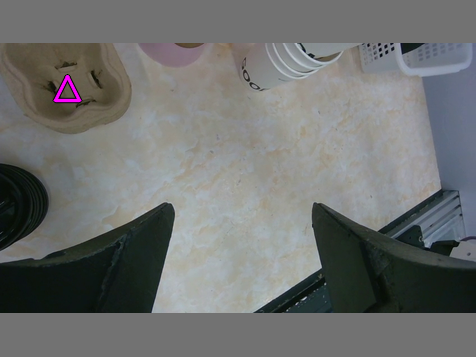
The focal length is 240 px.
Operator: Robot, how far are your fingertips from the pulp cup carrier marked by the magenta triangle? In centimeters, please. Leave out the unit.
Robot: 27.5
